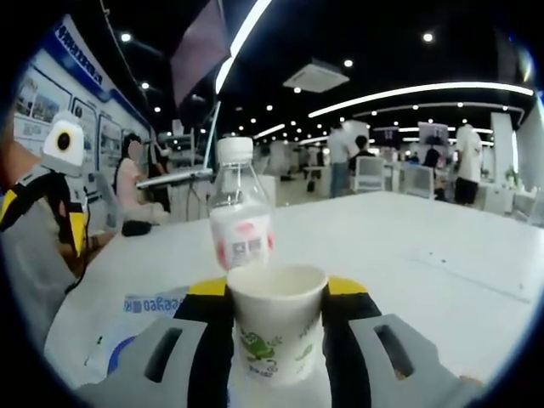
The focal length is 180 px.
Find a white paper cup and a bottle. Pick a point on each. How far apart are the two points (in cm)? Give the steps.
White paper cup: at (278, 340), depth ≈ 7.4 cm
Bottle: at (240, 208), depth ≈ 14.3 cm
Gap across the image ≈ 7.3 cm
Depth gap = 14.3 - 7.4 = 6.9 cm
Distance = √(gap across the image² + depth gap²) = √(7.3² + 6.9²) = 10.0 cm
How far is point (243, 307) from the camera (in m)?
0.077
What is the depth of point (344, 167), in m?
3.110
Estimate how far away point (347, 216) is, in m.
0.494
